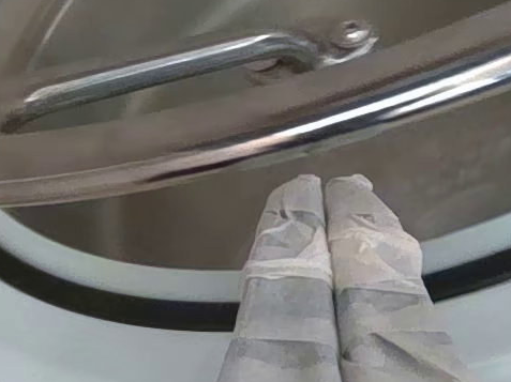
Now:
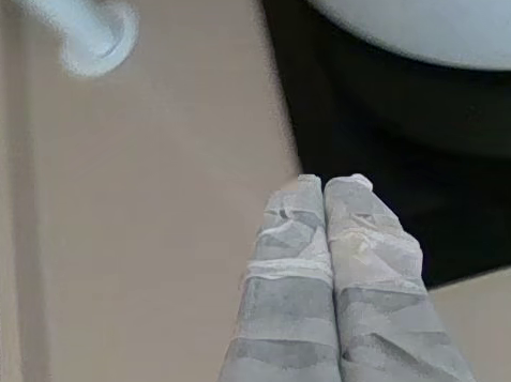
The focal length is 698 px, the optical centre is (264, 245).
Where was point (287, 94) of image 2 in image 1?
out of view
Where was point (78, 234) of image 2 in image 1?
out of view
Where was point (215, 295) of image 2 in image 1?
out of view
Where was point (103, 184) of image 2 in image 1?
out of view
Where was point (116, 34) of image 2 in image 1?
out of view
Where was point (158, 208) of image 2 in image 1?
out of view
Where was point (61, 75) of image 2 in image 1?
out of view
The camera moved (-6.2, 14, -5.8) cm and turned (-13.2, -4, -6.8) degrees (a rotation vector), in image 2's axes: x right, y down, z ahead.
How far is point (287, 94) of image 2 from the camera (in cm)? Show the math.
Match in image 1: out of view, so can't triangulate
Depth by eye ≈ 40.9 cm
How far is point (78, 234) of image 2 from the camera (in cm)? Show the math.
Match in image 1: out of view, so can't triangulate
Depth by eye ≈ 42.7 cm
